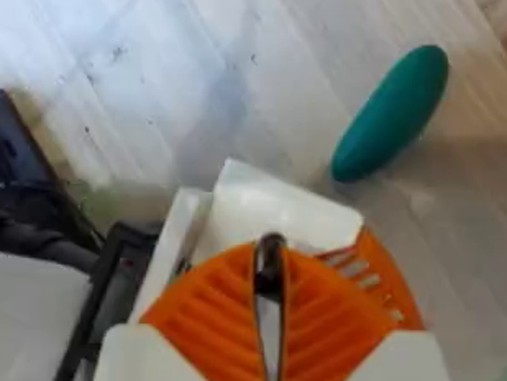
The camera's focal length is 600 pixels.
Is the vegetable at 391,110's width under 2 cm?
No
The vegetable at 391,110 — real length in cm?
About 8.8 cm
